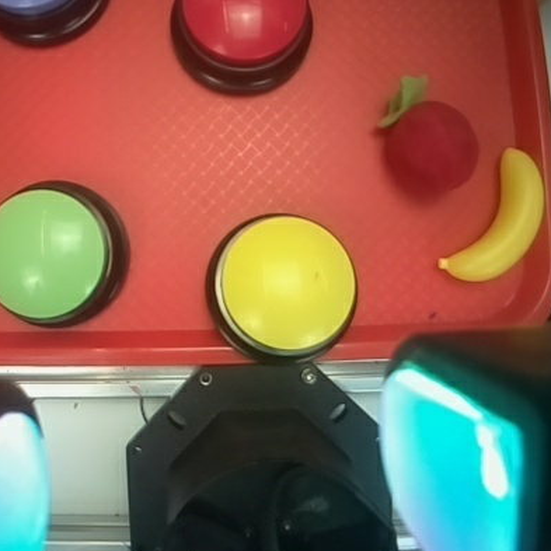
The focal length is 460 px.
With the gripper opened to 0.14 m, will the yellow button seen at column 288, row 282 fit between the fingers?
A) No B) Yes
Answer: B
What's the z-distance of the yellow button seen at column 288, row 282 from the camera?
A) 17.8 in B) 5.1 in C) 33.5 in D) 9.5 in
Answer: D
